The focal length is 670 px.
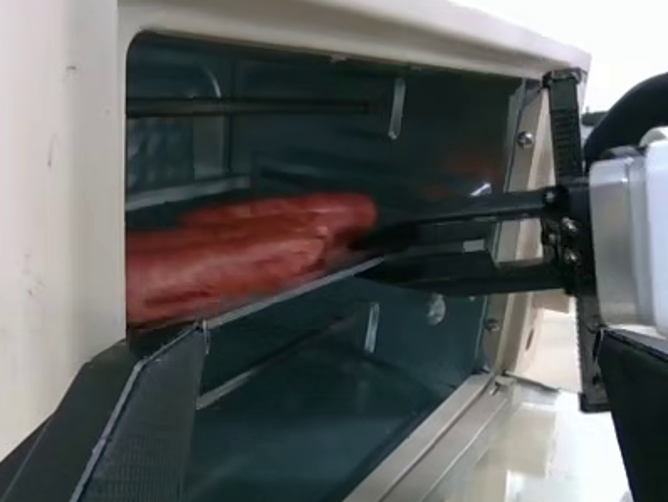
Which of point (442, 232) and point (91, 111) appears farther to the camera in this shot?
point (442, 232)

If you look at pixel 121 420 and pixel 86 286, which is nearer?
pixel 121 420

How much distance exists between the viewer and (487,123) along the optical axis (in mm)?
329

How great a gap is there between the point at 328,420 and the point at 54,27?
25.5 cm

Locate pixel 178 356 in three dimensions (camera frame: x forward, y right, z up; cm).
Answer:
(9.2, -2.2, -1.5)

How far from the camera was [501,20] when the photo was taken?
0.626 feet

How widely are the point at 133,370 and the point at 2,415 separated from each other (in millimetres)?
53

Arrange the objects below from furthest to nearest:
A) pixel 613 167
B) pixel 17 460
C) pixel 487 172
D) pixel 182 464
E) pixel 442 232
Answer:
pixel 487 172, pixel 442 232, pixel 613 167, pixel 182 464, pixel 17 460

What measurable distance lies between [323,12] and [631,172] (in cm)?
8.5

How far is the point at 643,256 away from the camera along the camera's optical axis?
0.164 meters

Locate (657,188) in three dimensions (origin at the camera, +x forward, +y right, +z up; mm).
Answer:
(160, 79, 15)

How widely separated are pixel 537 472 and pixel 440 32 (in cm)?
23.4

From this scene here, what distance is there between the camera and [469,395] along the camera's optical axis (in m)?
0.361

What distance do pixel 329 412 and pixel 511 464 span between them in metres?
0.096

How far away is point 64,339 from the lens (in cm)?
10.9

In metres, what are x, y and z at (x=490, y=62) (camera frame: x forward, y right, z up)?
(0.201, 0.047, 0.056)

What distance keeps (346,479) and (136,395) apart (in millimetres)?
221

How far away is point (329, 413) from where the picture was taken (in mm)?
329

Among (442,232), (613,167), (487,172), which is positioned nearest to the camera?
(613,167)

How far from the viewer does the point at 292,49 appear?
15.1 cm

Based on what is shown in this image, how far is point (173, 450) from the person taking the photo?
0.086 meters

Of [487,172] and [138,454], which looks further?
[487,172]

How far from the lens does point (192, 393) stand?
0.096 meters
